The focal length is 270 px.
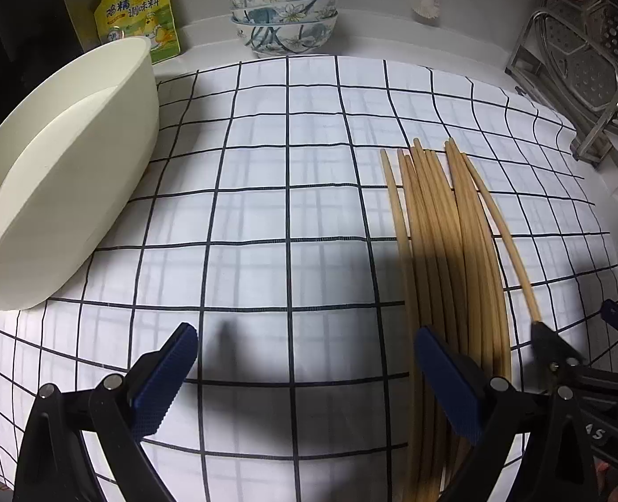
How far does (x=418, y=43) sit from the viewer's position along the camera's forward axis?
29.9 centimetres

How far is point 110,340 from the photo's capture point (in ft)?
0.407

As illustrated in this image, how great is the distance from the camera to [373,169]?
0.588 ft

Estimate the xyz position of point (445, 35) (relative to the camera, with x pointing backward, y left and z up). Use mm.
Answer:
(-279, -211, 332)

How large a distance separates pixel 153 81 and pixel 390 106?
0.201m

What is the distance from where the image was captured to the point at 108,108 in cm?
9.9

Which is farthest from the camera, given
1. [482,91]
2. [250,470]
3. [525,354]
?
[482,91]

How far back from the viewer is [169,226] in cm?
15.7

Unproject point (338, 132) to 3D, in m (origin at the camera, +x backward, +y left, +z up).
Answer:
(-0.194, -0.023, 0.091)

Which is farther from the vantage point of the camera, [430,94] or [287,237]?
[430,94]

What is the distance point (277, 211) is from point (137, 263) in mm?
96

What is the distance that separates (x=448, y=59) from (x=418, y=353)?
16.26 inches

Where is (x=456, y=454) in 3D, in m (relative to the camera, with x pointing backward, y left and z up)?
(-0.100, -0.080, -0.110)

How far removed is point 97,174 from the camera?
113 millimetres

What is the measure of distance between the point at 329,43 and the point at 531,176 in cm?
29.0

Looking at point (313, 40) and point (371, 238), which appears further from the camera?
point (313, 40)

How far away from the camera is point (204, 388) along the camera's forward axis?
0.387ft

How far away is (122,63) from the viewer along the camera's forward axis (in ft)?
0.601

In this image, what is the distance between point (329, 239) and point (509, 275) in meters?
0.126

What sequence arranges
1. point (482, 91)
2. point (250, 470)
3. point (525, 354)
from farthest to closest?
point (482, 91) → point (525, 354) → point (250, 470)

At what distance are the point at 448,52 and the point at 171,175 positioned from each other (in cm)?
43.2

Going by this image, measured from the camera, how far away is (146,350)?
0.124 m

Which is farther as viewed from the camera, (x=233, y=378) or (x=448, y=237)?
(x=448, y=237)
